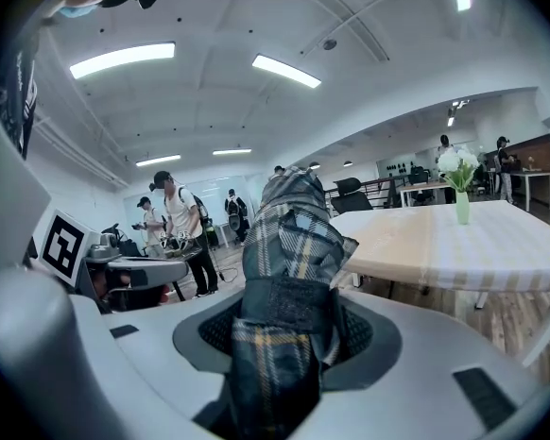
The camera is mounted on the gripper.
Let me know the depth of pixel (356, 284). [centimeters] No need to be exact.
129 cm.
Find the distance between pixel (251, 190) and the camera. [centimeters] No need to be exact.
620 cm.
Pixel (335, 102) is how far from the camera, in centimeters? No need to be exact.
290 cm.
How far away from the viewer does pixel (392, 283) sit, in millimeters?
984 mm.
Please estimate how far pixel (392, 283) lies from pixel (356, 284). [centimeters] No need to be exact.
38 cm.
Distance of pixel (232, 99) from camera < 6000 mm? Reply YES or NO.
YES.
